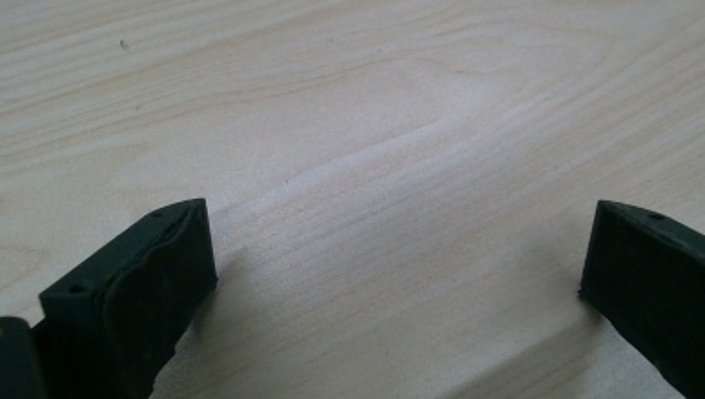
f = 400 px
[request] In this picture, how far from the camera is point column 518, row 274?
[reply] 3.9 in
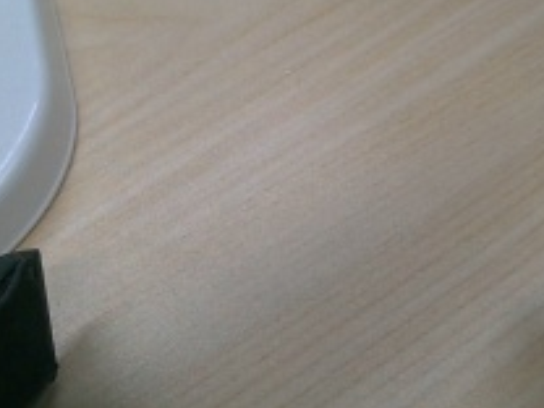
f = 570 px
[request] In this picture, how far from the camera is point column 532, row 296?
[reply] 4.1 in
